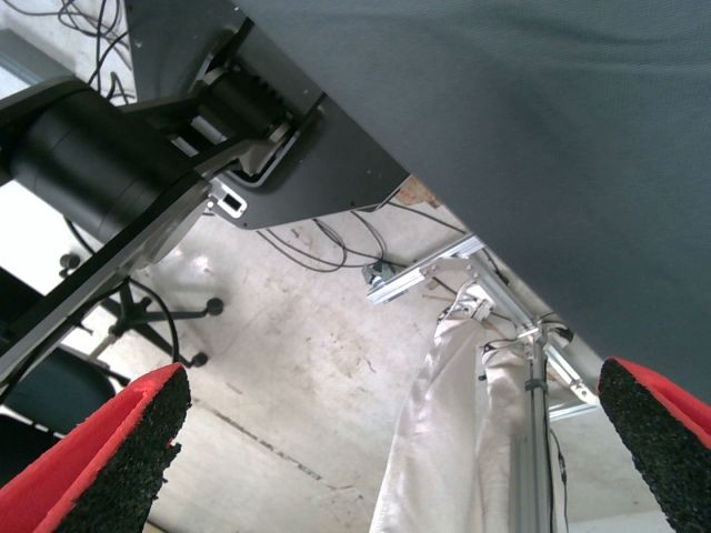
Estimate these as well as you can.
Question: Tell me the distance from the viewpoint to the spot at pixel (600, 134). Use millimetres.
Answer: 155mm.

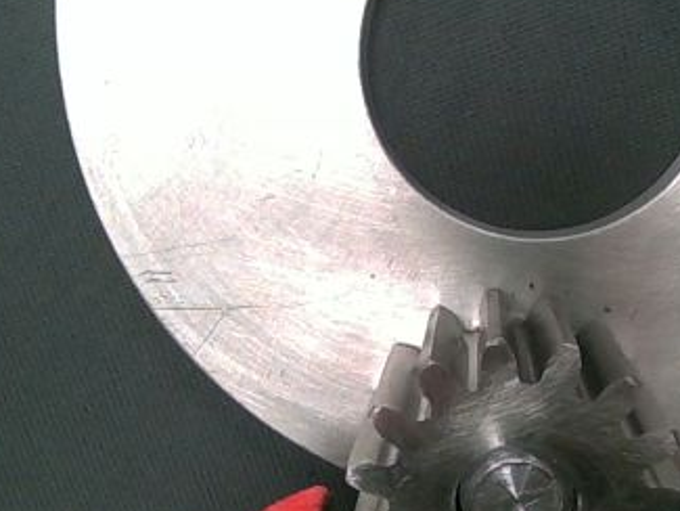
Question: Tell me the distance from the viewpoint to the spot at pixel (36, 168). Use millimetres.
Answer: 133mm.

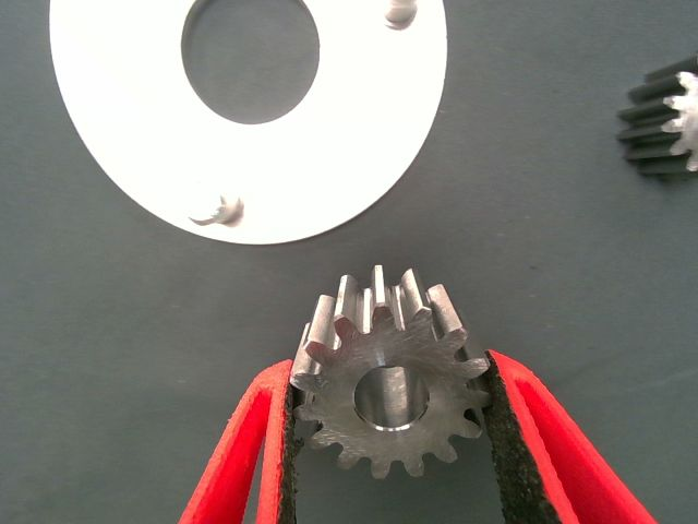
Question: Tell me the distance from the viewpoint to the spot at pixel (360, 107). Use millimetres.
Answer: 151mm.

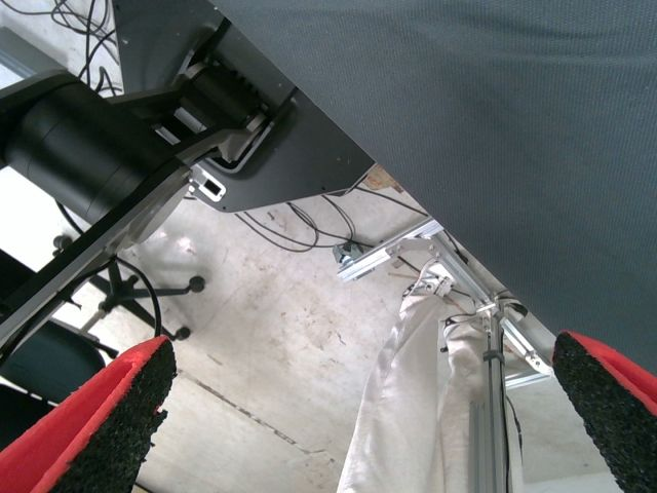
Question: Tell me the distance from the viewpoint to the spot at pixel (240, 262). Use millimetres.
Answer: 1701mm.

